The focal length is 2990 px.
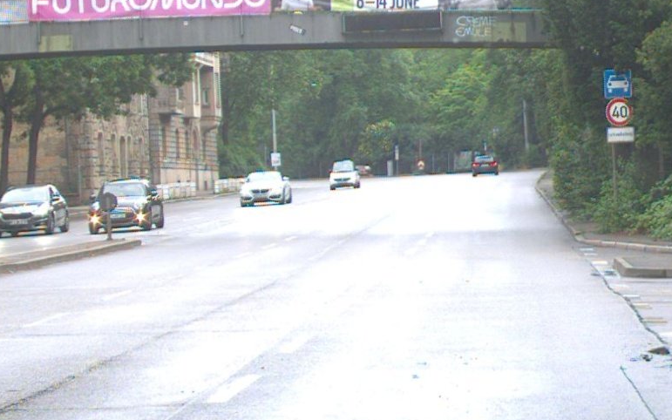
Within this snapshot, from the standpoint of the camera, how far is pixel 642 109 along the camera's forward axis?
63.5 metres

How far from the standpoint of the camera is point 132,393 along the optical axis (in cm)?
2134

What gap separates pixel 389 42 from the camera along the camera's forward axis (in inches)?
3013

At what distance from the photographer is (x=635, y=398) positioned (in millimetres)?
19593

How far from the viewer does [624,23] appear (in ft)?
208

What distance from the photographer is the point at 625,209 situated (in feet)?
227

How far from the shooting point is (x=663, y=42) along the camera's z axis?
62.6 metres

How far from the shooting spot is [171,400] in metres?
20.4
